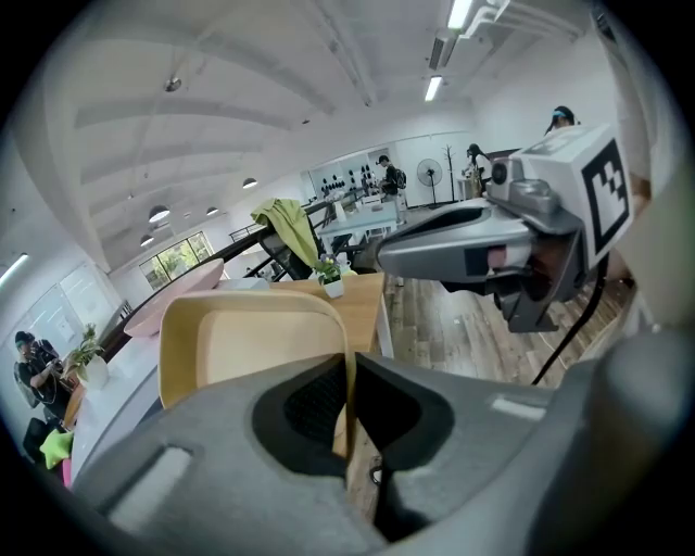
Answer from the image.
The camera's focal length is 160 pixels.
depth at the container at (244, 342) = 0.5 feet
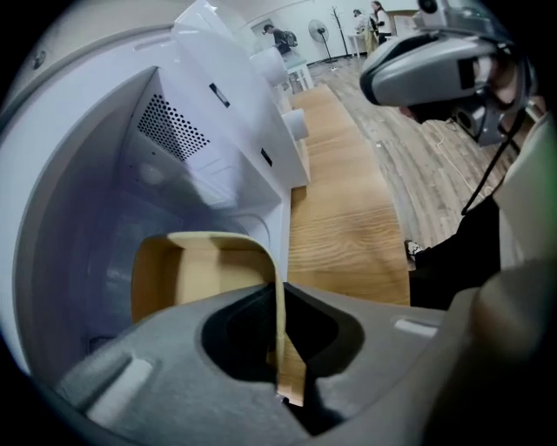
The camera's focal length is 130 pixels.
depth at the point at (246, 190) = 0.5 feet
